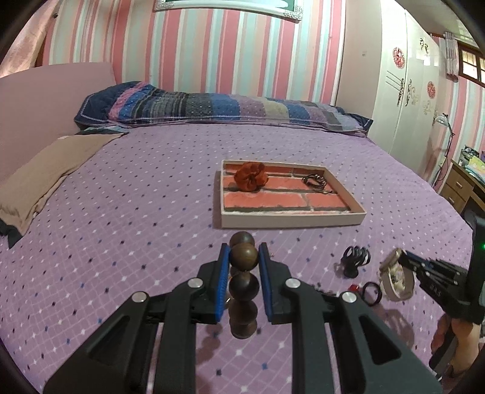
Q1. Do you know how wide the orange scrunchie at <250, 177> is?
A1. ~7.7cm

